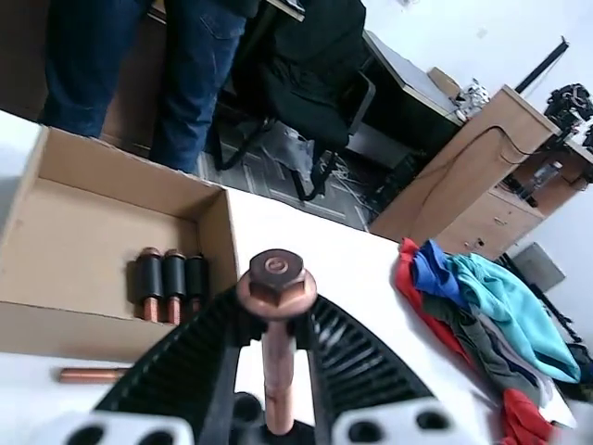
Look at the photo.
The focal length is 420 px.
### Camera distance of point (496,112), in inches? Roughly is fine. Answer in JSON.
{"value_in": 68}

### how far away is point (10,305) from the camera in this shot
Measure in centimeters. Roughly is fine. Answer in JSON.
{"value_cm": 22}

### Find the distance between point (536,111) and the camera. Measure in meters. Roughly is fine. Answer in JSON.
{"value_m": 1.59}

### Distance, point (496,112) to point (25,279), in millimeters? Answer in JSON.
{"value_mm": 1819}

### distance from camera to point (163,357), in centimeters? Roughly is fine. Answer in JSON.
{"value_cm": 10}

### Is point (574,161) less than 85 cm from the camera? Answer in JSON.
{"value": false}

